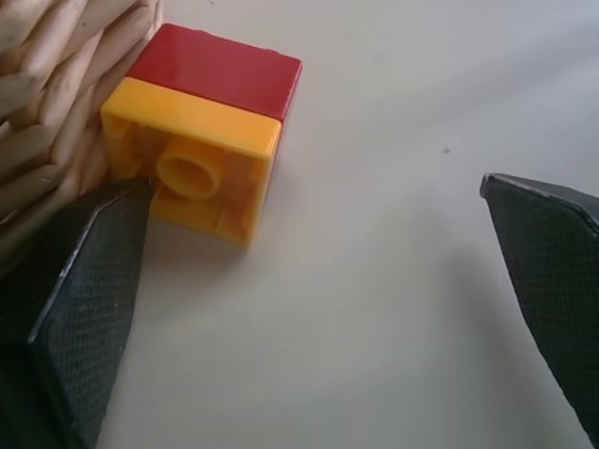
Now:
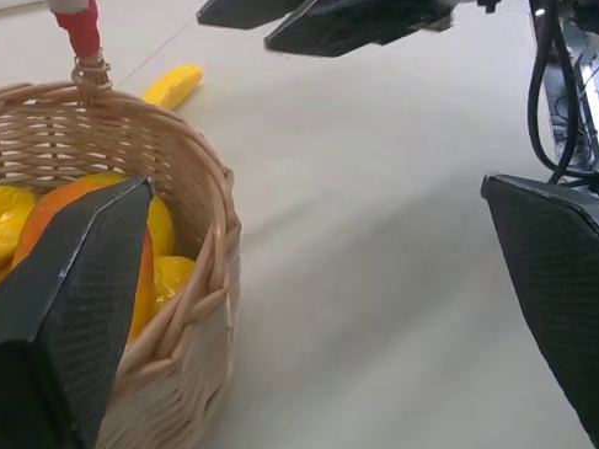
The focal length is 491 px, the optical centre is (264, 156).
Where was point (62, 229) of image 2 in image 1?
on the gripper
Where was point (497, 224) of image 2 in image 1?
on the gripper
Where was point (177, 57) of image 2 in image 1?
out of view
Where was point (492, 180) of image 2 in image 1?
on the gripper
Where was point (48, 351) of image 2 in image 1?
on the gripper
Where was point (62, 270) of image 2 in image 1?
on the gripper
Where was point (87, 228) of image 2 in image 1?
on the gripper
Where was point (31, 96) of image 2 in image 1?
out of view
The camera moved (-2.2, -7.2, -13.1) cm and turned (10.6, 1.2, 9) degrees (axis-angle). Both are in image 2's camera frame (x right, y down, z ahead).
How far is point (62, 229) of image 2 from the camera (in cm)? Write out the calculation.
Match in image 1: it moves with the camera, so can't triangulate
Estimated depth ≈ 7.2 cm
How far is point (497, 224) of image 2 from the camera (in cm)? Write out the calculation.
Match in image 1: it moves with the camera, so can't triangulate
Estimated depth ≈ 9.9 cm
